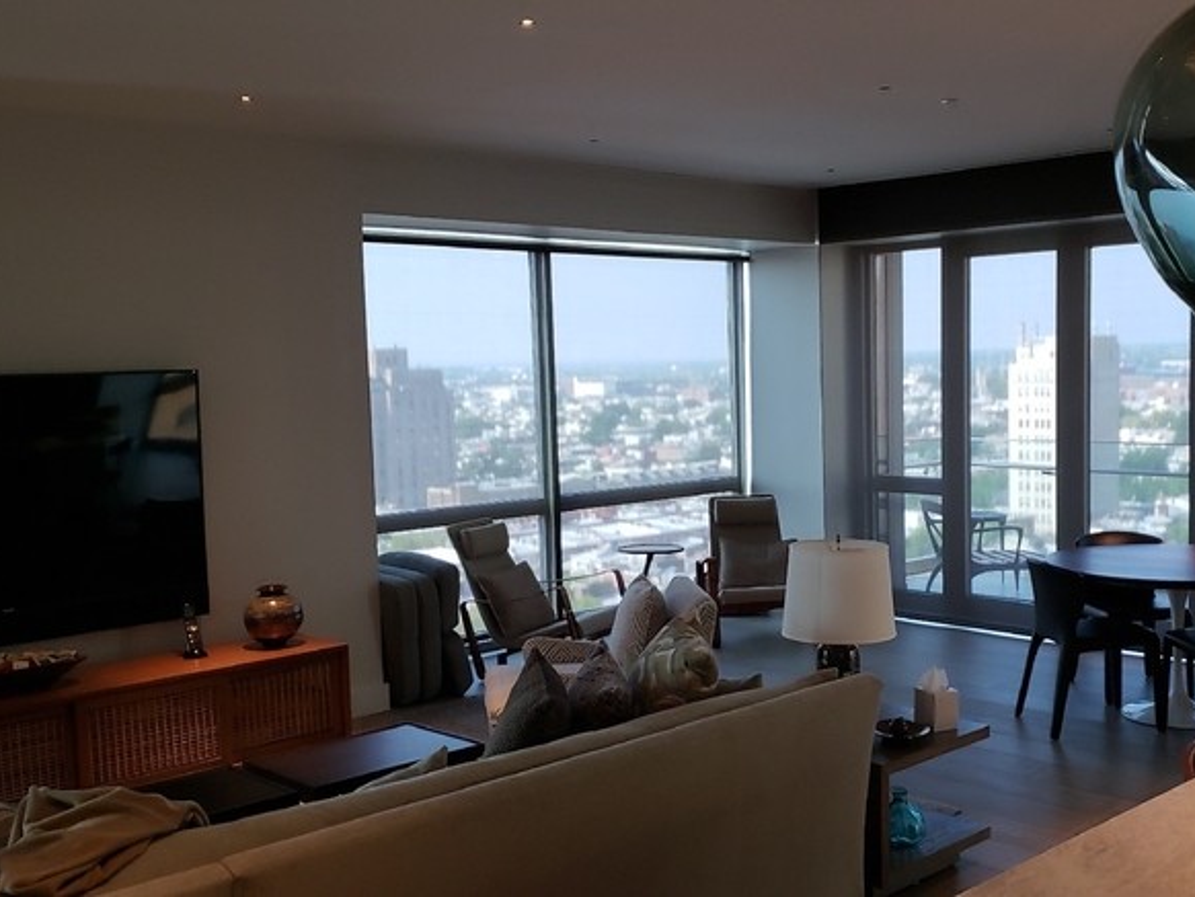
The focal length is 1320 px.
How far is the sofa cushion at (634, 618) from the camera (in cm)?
537.1
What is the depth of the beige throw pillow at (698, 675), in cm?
383.2
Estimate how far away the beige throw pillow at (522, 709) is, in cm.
349.4
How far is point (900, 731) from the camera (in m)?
4.254
